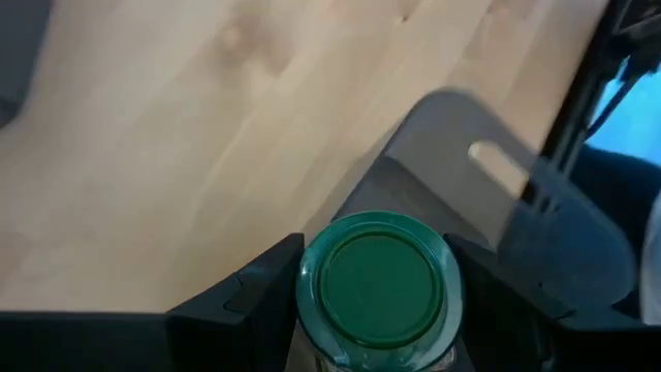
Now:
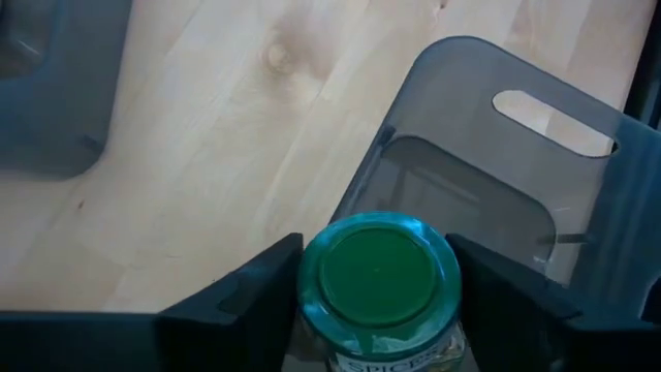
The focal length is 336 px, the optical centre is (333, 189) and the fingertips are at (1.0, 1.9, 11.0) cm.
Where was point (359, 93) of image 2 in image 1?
[313, 91]
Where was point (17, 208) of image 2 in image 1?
out of view
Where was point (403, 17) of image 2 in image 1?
[365, 23]
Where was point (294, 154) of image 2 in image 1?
[239, 143]
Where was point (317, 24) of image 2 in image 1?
[281, 13]
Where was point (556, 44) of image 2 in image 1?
[499, 75]
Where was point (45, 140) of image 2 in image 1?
out of view
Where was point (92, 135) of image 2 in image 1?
[6, 94]
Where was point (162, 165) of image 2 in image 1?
[89, 138]
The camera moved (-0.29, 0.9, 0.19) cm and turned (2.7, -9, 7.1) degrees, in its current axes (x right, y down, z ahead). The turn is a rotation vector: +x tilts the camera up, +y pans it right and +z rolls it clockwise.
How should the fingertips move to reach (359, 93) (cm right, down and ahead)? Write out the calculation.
Same point in image 1: (313, 91)
Lens distortion: small
Corrected for the turn = (313, 91) rotated by (-2.7, 9, -7.1) degrees = (355, 108)
Parallax in y = 108 - 93 = 15 px
Pixels from centre = 108 - 189 = -81 px
Depth = (focal length * move down - pixels from centre * move ahead) / parallax = (336 * 0.9 - (-81) * 0.19) / 15 = (302.4 - (-15.39)) / 15 = 317.79 / 15 = 21.2 cm
Right of the camera = (x - centre x) * depth / focal length = (359 - 333) * 21.2 / 336 = 1.6 cm
Down from the camera = (y - centre y) * depth / focal length = (93 - 189) * 21.2 / 336 = -6.1 cm
From the fingertips = (right, down, depth) - fingertips = (1.6, -6.1, 21.2) - (1.0, 1.9, 11.0) = (0.6, -8.0, 10.2) cm
If I closed now, would that point be between the fingertips? no
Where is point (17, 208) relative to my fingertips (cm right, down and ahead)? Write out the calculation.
Same point in image 1: out of view, so can't triangulate
Estimated depth ≈ 18.0 cm
Right of the camera ≈ -17.2 cm
Down from the camera ≈ 1.0 cm
From the fingertips = (right, down, depth) - fingertips = (-17.2, 1.0, 18.0) - (1.0, 1.9, 11.0) = (-18.2, -0.9, 7.0) cm
If I closed now, would that point be between the fingertips? no
